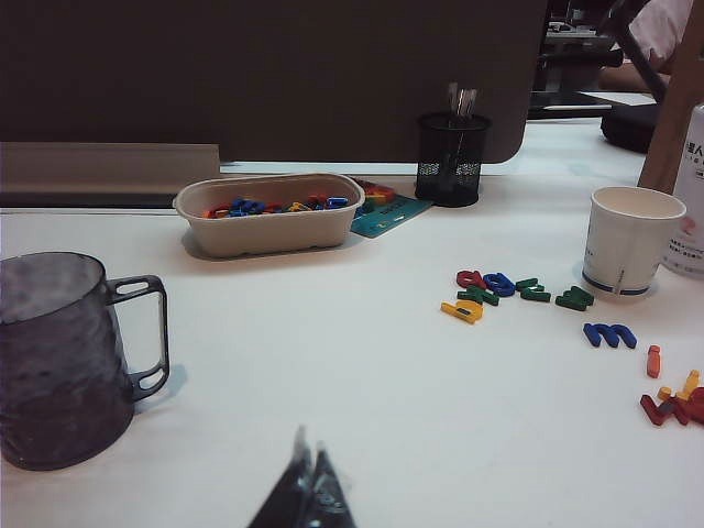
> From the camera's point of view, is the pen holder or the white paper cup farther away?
The pen holder
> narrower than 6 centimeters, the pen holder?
No
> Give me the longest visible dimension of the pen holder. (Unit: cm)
Approx. 11.8 centimeters
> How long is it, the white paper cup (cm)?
Approx. 9.5 centimeters
